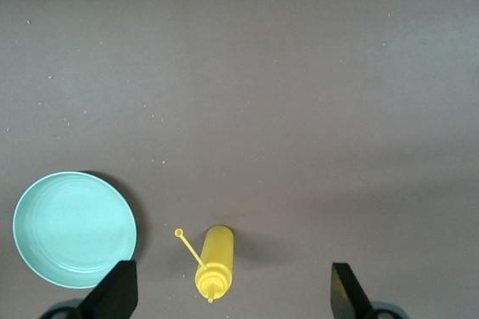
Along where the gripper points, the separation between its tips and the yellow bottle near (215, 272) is 23 centimeters.
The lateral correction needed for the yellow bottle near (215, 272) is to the left.
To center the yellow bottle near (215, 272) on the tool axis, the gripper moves 4 centimeters left and 12 centimeters down.
